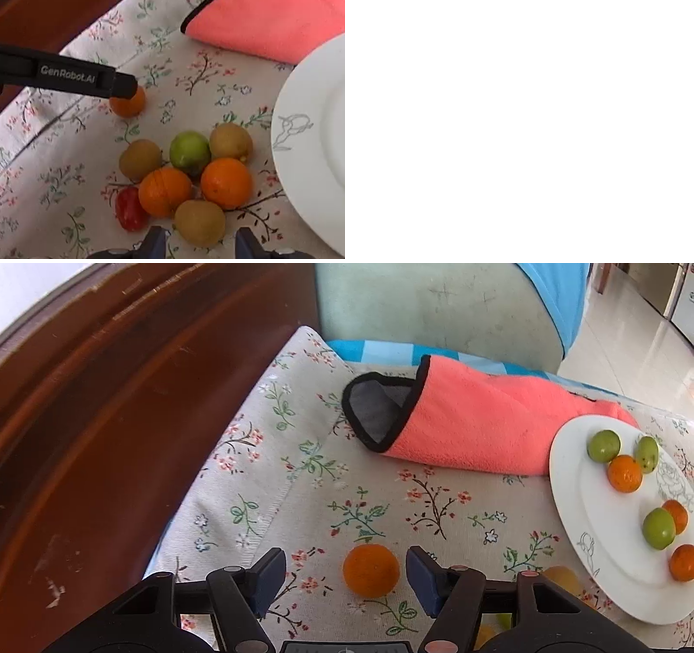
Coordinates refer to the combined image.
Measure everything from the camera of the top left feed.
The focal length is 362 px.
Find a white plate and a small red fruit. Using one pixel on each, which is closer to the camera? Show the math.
White plate: pixel (299, 164), depth ≈ 20.4 cm
Small red fruit: pixel (129, 209), depth ≈ 22.6 cm
Comparison: 20.4 < 22.6
Closer: white plate
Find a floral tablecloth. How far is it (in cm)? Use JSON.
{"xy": [47, 174], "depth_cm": 30.1}
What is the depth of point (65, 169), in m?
0.296
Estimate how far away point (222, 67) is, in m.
0.308
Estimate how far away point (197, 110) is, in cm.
28.2
